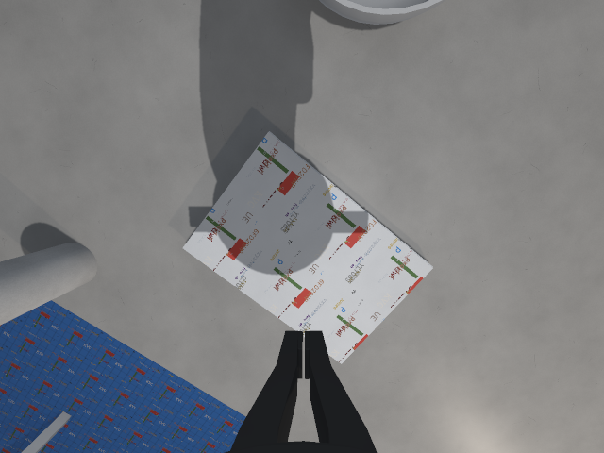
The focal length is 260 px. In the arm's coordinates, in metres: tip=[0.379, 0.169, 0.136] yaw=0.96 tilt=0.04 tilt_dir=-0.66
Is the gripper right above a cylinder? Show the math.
Cylinder: pixel (42, 277)
Going straight down, the gripper lands at: (304, 273)
Error right in the picture ≈ -0.192 m
Error up in the picture ≈ 0.009 m
Picture right, in the arm's axes = (cos(yaw), sin(yaw)) = (cos(0.96), sin(0.96)) = (0.574, 0.819)
Picture up, in the arm's axes = (-sin(yaw), cos(yaw)) = (-0.819, 0.574)
Move = error right × picture right + error up × picture up = -0.192 × (0.574, 0.819) + 0.009 × (-0.819, 0.574) = (-0.118, -0.152) m
New position = tip + move = (0.379, 0.169) + (-0.118, -0.152) = (0.261, 0.017) m
Distance to move = √((-0.118)² + (-0.152)²) = 0.192 m
Lined up (within 0.02 m)? 0.192 ≥ 0.02, so no
